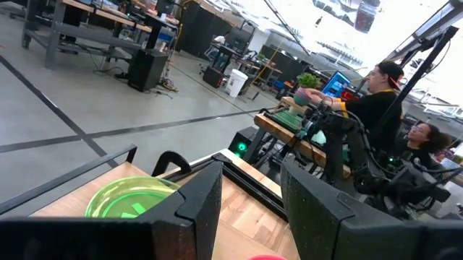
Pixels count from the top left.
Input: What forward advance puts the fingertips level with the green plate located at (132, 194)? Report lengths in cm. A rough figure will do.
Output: About 18 cm.
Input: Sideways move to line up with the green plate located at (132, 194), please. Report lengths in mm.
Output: Left by 150 mm.
